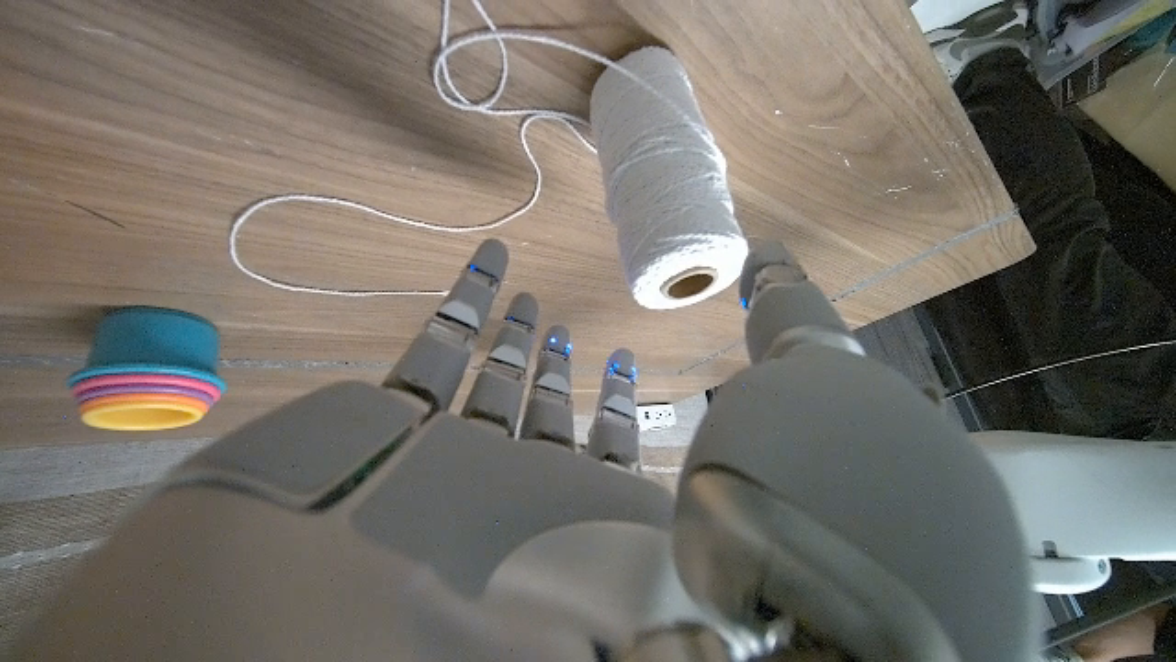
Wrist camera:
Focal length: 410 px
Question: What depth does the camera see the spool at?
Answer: It's about 16.1 cm away.

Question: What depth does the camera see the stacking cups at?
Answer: It's about 25.3 cm away.

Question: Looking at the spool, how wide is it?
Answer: Approximately 5.1 cm.

